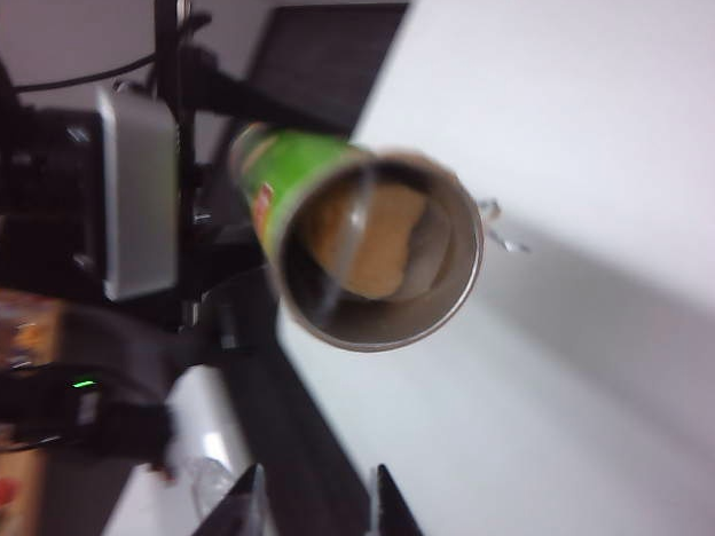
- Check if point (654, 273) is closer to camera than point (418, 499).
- Yes
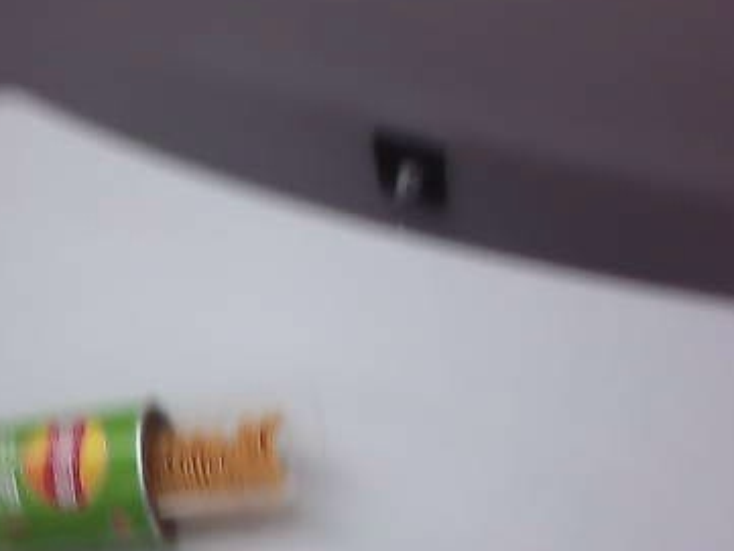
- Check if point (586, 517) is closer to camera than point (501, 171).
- Yes
